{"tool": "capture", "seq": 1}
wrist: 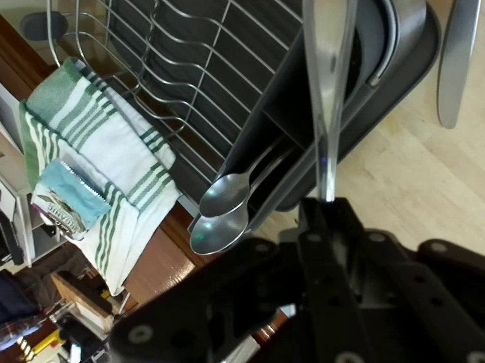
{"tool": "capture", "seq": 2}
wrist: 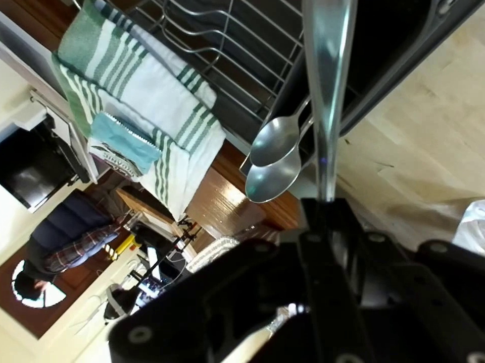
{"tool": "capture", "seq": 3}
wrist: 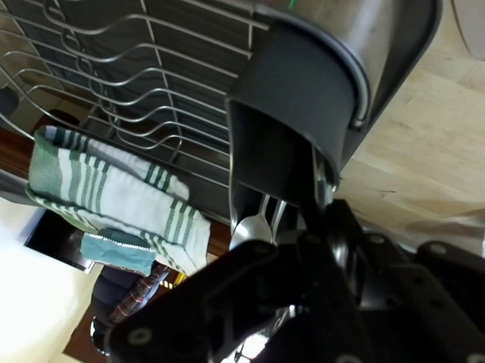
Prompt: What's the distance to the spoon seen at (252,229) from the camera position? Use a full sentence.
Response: From where the picture was taken, the spoon seen at (252,229) is about 30.7 centimeters away.

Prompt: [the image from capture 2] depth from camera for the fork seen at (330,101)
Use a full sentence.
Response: The fork seen at (330,101) appears at a camera distance of 15.6 centimeters.

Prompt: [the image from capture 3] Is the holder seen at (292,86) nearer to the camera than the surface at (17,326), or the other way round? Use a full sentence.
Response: The surface at (17,326) and the holder seen at (292,86) differ in depth, and the closer of them is the holder seen at (292,86).

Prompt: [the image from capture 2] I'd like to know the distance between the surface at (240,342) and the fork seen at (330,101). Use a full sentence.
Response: Taking depth into account, the surface at (240,342) and the fork seen at (330,101) are 10.1 centimeters apart.

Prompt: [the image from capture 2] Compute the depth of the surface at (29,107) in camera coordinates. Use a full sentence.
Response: The surface at (29,107) appears at a camera distance of 242.6 centimeters.

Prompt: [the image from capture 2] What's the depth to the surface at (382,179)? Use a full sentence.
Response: The distance from the camera to the surface at (382,179) is 52.8 centimeters.

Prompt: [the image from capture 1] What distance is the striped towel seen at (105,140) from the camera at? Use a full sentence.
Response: The striped towel seen at (105,140) is at a depth of 46.6 centimeters.

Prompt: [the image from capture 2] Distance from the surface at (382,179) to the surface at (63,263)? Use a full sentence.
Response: The distance of the surface at (63,263) from the surface at (382,179) is about 257.6 centimeters.

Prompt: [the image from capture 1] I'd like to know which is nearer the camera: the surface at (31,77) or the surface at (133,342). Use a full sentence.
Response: Comparing the surface at (31,77) and the surface at (133,342), the smaller distance from the camera belongs to the surface at (133,342).

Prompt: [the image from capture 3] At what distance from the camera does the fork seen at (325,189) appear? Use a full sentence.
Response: The depth at the fork seen at (325,189) is 16.5 centimeters.

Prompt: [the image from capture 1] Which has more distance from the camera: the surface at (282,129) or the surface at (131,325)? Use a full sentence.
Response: Of the surface at (131,325) and the surface at (282,129), the more distant from the viewpoint is the surface at (282,129).

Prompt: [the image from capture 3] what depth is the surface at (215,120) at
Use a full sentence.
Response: The camera's distance to the surface at (215,120) comes out to 38.1 centimeters.

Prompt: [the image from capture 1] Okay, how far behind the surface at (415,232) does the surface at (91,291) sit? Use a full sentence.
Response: The camera's distance to the surface at (91,291) is greater than its distance to the surface at (415,232) by 184.0 centimeters.

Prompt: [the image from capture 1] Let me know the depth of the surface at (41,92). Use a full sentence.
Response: The camera is separated from the surface at (41,92) by 48.0 centimeters.

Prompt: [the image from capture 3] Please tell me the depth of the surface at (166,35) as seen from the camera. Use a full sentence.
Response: Relative to the camera, the surface at (166,35) sits at a depth of 29.6 centimeters.

